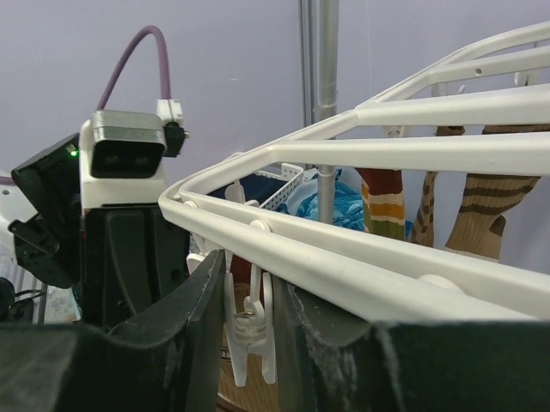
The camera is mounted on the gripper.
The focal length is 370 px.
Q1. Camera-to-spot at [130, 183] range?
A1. 0.240m

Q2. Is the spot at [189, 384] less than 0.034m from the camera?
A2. no

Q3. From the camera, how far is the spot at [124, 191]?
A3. 0.238m

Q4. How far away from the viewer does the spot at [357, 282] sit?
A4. 0.085m

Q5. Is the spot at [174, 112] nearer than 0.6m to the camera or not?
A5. yes

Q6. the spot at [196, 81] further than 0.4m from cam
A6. yes

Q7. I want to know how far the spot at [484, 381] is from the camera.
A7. 0.032m

